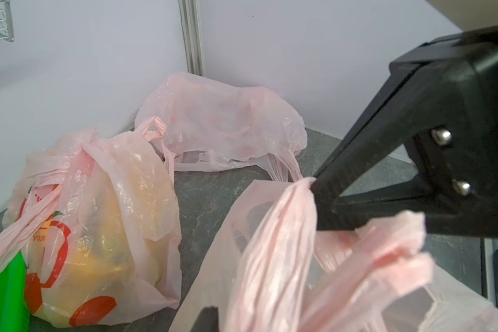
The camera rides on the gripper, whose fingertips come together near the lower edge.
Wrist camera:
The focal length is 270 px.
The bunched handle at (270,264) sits 1.2in from the gripper's fingertips.
